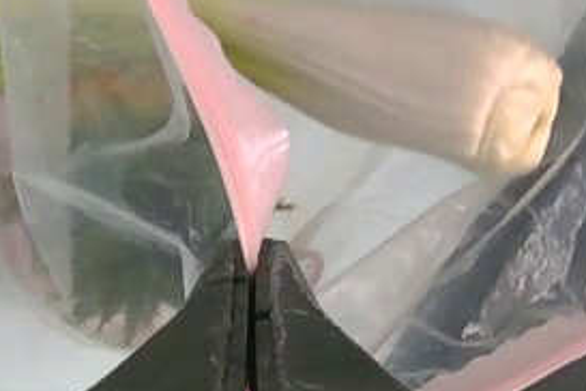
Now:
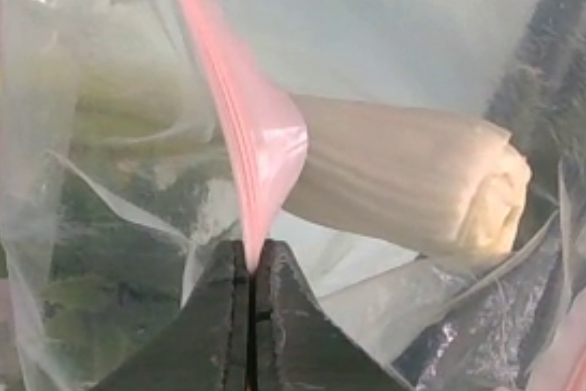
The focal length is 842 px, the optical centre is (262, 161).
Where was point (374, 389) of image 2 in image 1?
on the gripper
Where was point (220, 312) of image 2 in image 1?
on the gripper
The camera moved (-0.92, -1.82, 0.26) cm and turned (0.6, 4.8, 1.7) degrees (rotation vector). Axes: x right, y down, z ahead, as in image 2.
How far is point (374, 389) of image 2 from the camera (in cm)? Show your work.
Same point in image 1: it moves with the camera, so can't triangulate
Depth ≈ 8.4 cm
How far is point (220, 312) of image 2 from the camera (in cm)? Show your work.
Same point in image 1: it moves with the camera, so can't triangulate
Depth ≈ 10.9 cm
